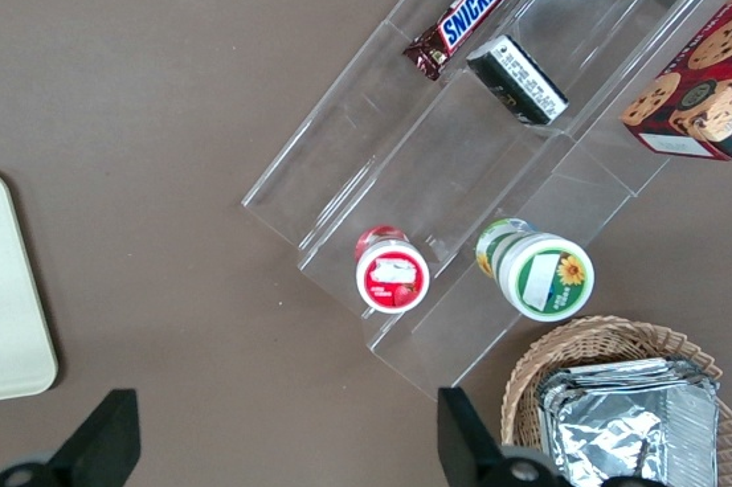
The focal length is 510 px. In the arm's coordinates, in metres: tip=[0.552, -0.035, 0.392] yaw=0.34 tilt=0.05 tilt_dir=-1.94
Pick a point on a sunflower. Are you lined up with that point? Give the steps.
Sunflower: pixel (571, 269)
Going straight down, the gripper lands at: (326, 205)
Offset right in the image: about 0.160 m
Offset up in the image: about -0.010 m
Image right, in the arm's axes = (cos(yaw), sin(yaw)) = (cos(0.34), sin(0.34)) = (0.943, 0.333)
Image up, in the arm's axes = (-sin(yaw), cos(yaw)) = (-0.333, 0.943)
Move = offset right * image right + offset up * image up = 0.160 * (0.943, 0.333) + (-0.010) * (-0.333, 0.943) = (0.154, 0.044) m
New position = tip + move = (0.552, -0.035) + (0.154, 0.044) = (0.706, 0.009) m
Length of the move = sqrt(0.154^2 + 0.044^2) = 0.160 m
Lined up (within 0.02 m)? 0.160 >= 0.02, so no
